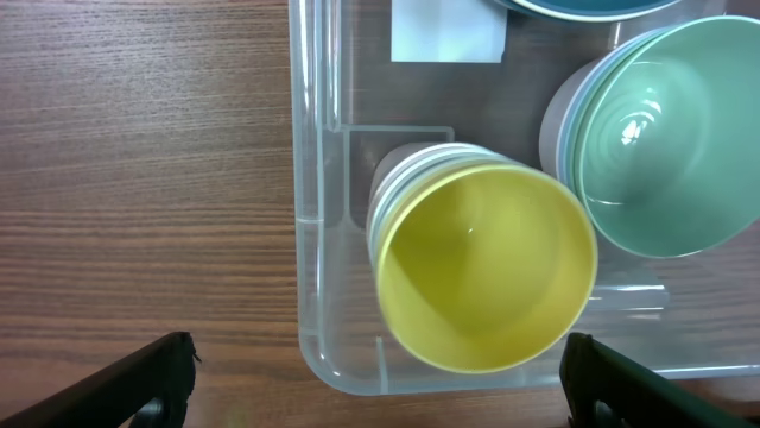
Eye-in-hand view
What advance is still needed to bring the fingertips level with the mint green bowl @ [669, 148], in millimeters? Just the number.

166

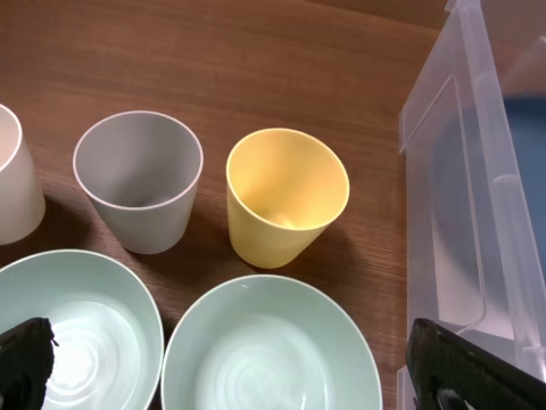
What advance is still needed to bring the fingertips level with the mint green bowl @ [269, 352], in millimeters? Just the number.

110

